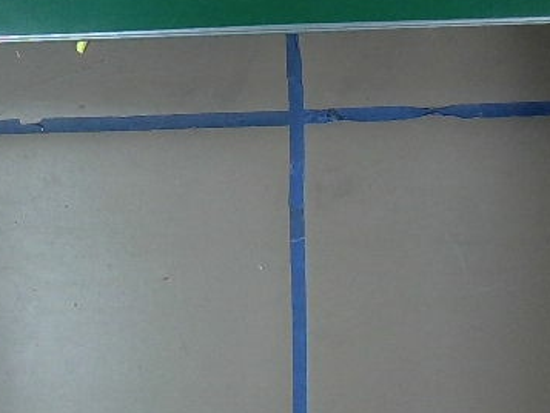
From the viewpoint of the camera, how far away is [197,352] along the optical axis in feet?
1.663

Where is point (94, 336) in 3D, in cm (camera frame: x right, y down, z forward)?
(-12.9, 9.4, 50.3)

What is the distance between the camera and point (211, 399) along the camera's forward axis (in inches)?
20.12

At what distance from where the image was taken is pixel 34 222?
0.493 m

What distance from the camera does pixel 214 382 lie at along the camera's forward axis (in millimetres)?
510

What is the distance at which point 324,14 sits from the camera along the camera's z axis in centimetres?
41.1

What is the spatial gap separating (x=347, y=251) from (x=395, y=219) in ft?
0.131

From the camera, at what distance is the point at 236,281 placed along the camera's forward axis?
0.503 metres

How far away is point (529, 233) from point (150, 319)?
0.894 ft

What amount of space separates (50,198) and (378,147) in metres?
0.231

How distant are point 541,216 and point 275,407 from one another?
0.230 m

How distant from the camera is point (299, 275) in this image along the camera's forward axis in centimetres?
50.4

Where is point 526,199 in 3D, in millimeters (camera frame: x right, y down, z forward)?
(173, -5, 504)

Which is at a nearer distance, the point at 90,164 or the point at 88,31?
the point at 88,31

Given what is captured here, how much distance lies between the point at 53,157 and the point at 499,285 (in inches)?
12.80

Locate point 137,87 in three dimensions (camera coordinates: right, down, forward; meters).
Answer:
(-0.094, -0.082, 0.486)

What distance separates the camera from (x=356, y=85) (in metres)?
0.492

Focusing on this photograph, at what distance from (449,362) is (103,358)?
0.247 metres

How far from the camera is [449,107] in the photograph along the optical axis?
495 mm

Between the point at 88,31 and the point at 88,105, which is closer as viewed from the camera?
the point at 88,31

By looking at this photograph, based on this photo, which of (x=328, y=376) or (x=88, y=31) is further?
(x=328, y=376)
